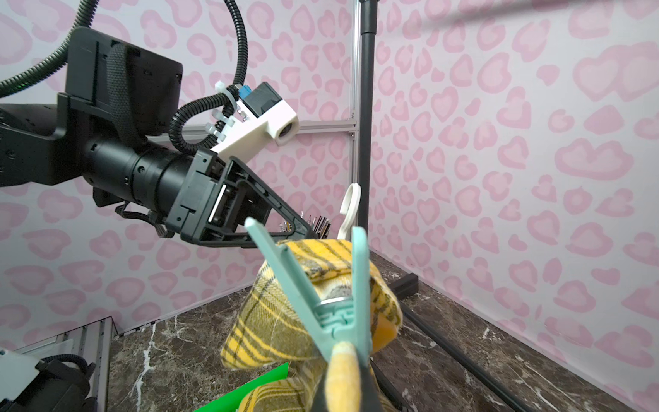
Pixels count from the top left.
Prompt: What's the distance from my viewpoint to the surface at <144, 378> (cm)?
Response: 49.0

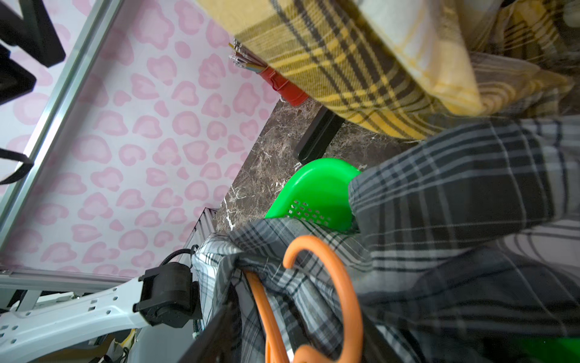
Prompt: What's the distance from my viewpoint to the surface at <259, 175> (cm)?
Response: 51.6

